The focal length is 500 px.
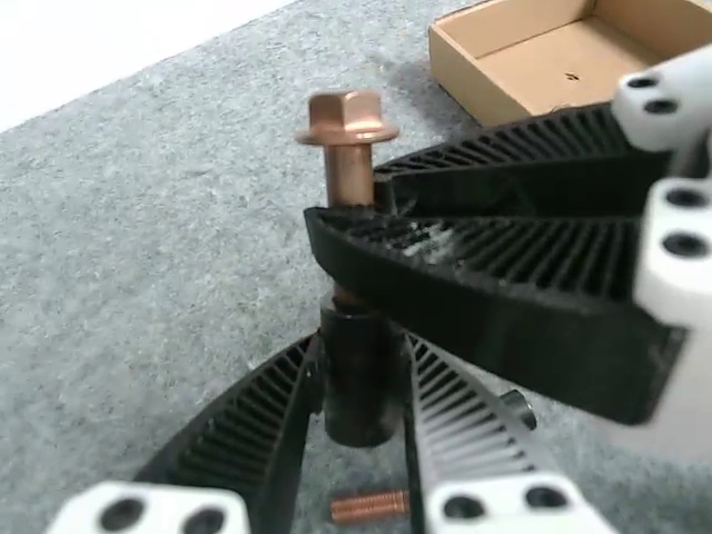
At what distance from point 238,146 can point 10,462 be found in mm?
225

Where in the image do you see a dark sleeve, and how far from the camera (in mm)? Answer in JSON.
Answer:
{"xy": [359, 405], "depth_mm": 120}

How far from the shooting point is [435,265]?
69 mm

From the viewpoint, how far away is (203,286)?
0.276 meters

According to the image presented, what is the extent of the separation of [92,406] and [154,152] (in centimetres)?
19.0

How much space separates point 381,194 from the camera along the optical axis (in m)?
0.100

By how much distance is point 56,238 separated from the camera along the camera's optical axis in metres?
0.315

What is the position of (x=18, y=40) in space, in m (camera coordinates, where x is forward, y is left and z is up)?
(0.370, 0.249, 0.169)

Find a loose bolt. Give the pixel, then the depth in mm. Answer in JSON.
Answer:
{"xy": [371, 507], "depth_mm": 192}

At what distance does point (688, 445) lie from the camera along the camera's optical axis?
5.6 centimetres

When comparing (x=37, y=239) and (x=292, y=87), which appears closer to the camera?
(x=37, y=239)

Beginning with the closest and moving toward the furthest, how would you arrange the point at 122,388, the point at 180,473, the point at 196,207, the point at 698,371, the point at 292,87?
the point at 698,371
the point at 180,473
the point at 122,388
the point at 196,207
the point at 292,87

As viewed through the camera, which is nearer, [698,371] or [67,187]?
[698,371]

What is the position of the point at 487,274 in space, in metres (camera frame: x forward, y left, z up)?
(0.065, -0.017, -0.001)

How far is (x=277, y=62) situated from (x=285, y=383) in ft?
1.191

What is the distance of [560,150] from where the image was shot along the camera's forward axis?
91 mm

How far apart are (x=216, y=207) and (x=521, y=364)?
278 mm

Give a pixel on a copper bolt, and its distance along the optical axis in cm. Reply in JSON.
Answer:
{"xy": [347, 144], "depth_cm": 9.6}

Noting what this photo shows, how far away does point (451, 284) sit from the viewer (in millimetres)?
65

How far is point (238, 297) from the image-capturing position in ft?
0.880
